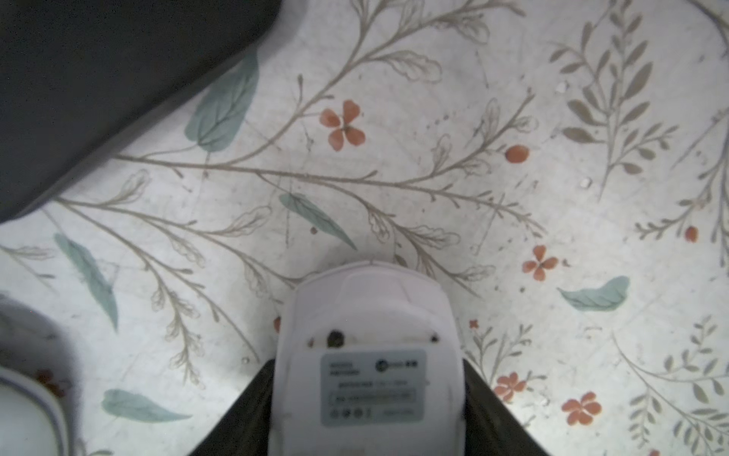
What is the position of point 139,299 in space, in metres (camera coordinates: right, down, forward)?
(-0.077, 0.023, 0.088)

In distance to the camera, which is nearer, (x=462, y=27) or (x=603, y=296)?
(x=462, y=27)

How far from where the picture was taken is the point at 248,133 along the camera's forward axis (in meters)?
0.079

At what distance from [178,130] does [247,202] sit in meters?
0.028

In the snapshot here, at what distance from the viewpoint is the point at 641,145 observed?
0.280 ft

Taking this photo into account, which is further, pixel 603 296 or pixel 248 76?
pixel 603 296

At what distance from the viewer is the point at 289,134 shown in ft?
0.260

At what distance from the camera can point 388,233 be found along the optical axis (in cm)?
8.7

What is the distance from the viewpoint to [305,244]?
3.41 inches

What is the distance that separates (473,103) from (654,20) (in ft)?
0.193

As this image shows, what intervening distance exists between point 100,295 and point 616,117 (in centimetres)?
18.0

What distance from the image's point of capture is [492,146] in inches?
3.27

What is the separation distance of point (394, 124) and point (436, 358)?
0.211ft

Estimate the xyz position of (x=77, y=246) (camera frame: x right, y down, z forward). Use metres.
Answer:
(-0.093, 0.006, 0.083)

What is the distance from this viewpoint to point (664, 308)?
9.9 centimetres

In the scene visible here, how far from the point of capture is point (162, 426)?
0.322ft

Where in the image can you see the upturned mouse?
(368, 315)

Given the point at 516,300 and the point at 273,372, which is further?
the point at 516,300
